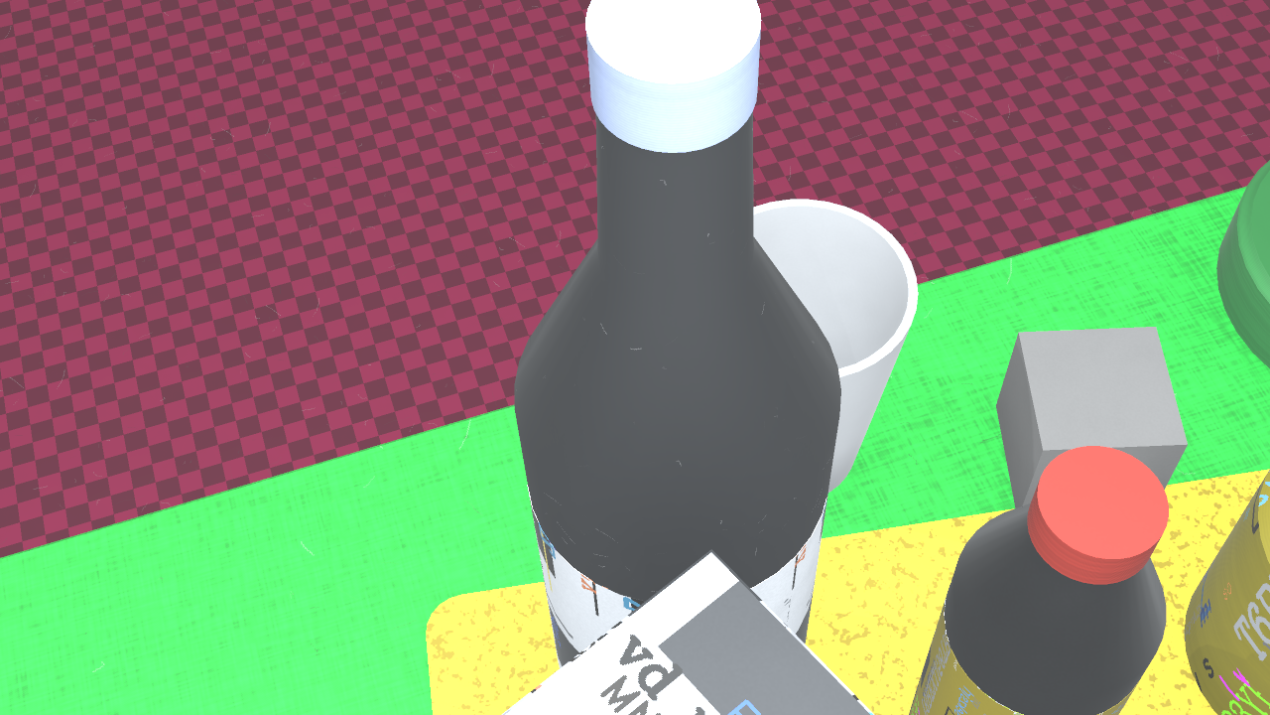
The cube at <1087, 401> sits twenty inches from the camera.
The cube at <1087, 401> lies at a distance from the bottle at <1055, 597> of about six inches.
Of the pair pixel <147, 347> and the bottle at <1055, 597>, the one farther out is pixel <147, 347>.
